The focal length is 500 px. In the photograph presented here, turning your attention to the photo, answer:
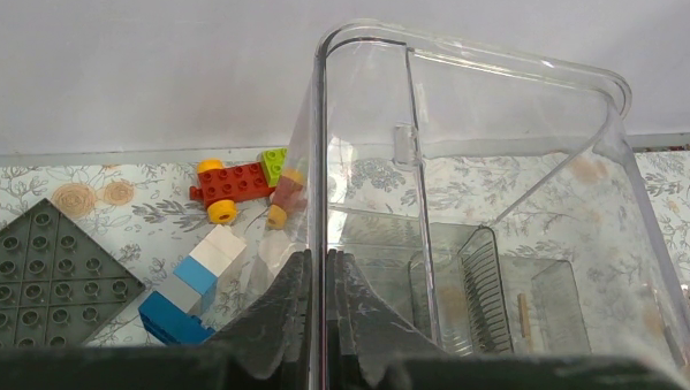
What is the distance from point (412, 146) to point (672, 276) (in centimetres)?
14.3

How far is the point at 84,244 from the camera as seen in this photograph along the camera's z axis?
43.9 cm

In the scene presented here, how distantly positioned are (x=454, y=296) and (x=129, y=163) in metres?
0.346

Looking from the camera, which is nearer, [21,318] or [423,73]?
[423,73]

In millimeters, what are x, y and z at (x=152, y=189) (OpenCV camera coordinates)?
(-193, -6, 491)

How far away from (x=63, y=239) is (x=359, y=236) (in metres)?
0.314

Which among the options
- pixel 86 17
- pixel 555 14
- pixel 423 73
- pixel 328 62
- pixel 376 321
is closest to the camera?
pixel 376 321

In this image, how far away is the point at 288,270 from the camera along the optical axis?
12.1cm

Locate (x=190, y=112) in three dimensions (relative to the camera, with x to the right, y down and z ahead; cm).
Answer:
(-14.8, -7.9, 47.1)

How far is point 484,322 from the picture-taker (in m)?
0.336

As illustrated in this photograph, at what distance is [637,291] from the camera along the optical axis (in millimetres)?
239

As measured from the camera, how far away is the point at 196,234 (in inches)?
18.89

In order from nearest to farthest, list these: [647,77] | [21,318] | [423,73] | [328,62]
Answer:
[328,62]
[423,73]
[21,318]
[647,77]

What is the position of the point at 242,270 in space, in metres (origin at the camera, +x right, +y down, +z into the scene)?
(-0.093, 0.069, 0.448)

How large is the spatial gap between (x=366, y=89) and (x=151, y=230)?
0.339 metres

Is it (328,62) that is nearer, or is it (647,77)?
(328,62)

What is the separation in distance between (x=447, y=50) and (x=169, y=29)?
0.819 ft

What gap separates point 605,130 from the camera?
25.3 cm

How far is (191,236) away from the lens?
0.478 m

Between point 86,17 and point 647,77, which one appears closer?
point 86,17

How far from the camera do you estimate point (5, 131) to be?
0.441 metres

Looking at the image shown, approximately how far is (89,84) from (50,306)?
191 mm

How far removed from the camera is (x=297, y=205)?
0.631 feet
